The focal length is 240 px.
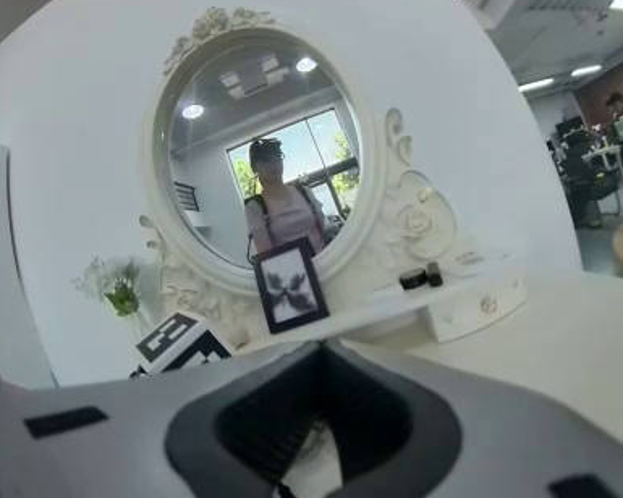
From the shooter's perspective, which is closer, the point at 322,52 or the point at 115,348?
the point at 322,52

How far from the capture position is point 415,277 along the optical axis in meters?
0.380

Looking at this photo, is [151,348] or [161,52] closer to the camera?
[151,348]

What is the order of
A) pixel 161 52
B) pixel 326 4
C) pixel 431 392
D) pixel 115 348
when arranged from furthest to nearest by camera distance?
1. pixel 115 348
2. pixel 161 52
3. pixel 326 4
4. pixel 431 392

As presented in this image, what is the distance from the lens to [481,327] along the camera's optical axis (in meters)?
0.324

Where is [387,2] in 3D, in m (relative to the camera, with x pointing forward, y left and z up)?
(0.406, -0.184, 0.603)

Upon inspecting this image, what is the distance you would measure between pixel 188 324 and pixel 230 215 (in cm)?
35.2

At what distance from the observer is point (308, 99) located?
47.0 cm

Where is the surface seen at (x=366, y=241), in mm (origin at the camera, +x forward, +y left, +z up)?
(457, -104, 13)

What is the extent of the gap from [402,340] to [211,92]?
2.227 feet

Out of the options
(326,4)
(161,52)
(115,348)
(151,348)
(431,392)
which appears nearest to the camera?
(431,392)

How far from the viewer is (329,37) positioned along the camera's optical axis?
0.418m

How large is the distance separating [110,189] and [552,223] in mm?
1068

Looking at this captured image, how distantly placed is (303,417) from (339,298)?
37.7 centimetres

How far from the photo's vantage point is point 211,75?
49.0 centimetres

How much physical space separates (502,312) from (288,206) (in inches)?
16.82

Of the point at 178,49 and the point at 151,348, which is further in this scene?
the point at 178,49

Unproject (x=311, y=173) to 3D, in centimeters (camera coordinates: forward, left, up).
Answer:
(48.4, 0.1, 15.4)

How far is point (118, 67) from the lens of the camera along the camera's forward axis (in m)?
0.478

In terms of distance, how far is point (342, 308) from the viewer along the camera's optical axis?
0.465 m

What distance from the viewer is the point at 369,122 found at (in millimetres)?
426

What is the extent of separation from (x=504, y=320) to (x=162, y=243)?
663mm

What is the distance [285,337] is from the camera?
0.406 meters
